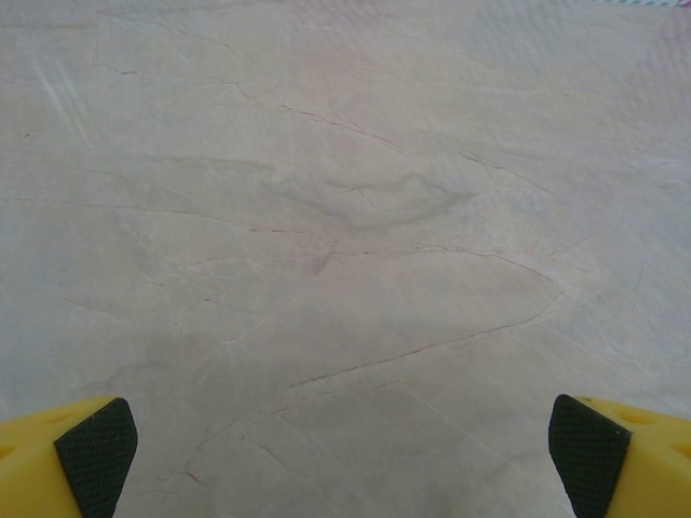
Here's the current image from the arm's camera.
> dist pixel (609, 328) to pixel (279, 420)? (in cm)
13.3cm
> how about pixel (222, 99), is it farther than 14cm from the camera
Yes
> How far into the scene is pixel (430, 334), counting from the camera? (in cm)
16.2cm
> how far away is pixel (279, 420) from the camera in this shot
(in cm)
14.0cm
